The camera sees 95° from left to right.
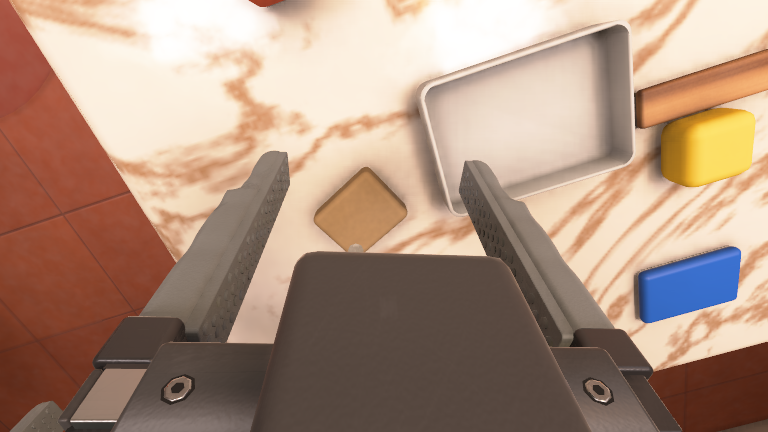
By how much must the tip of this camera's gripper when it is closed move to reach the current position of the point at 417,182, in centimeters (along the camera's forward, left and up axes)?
(12.0, -3.1, 0.6)

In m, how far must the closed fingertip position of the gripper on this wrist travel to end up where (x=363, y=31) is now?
0.131

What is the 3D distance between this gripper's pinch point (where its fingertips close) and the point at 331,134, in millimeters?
116

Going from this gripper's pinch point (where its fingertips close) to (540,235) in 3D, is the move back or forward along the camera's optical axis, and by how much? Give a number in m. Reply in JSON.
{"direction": "back", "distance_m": 0.053}

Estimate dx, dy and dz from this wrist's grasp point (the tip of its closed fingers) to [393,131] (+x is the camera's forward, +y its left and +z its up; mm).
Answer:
(103, -11, 44)

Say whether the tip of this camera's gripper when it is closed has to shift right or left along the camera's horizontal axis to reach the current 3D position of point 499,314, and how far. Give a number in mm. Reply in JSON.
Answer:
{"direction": "right", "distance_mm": 17}

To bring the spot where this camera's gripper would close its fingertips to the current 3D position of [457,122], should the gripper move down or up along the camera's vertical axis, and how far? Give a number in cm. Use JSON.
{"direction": "up", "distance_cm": 5.0}

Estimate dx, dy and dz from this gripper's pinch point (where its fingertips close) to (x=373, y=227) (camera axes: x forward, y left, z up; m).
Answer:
(0.109, 0.005, -0.030)

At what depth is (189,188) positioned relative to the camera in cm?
28.0

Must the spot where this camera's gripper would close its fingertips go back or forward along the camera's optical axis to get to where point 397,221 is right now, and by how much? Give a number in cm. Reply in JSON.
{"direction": "forward", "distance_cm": 10.9}

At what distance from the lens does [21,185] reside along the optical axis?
1.147 meters

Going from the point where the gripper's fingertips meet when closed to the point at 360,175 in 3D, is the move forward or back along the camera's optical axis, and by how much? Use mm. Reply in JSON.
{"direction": "forward", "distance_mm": 95}

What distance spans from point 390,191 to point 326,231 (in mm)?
59

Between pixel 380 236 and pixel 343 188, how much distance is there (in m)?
0.048

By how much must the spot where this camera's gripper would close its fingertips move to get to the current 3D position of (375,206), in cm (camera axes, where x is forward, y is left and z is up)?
(10.3, 0.3, -1.3)

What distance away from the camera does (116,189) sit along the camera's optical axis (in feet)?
3.830

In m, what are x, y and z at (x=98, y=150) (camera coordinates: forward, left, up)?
(1.117, 0.900, 0.206)

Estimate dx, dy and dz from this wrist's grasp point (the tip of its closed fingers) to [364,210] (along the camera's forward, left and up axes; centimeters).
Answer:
(10.3, 1.1, -1.6)

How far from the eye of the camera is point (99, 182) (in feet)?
3.791

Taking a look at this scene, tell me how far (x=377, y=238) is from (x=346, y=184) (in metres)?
0.049
